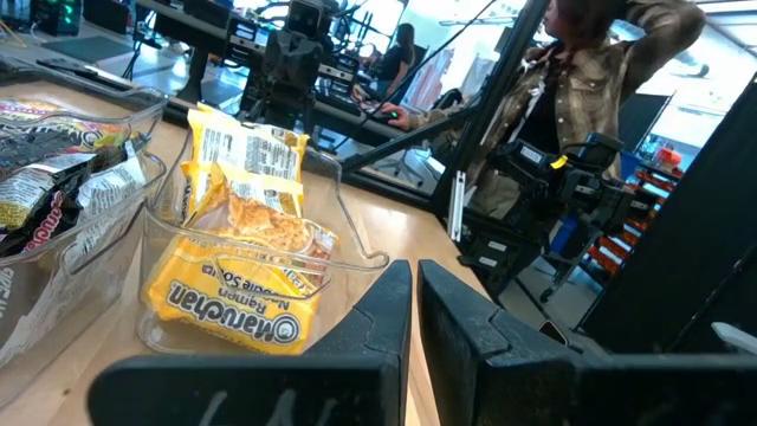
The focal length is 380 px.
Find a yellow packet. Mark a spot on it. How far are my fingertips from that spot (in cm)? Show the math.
Where the fingertips would meet: pixel (417, 283), depth ≈ 11.0 cm
Yellow packet: pixel (206, 273), depth ≈ 26.6 cm
Forward = object depth - fingertip depth = 26.6 - 11.0 = 15.6 cm
Right of the fingertips ≈ -13.2 cm
Down from the fingertips ≈ 2.1 cm
Distance = √(forward² + right² + down²) = √(15.6² + (-13.2)² + 2.1²) = 20.5 cm
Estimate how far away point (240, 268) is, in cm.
27.6
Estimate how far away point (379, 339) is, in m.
0.063
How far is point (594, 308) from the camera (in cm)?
279.3
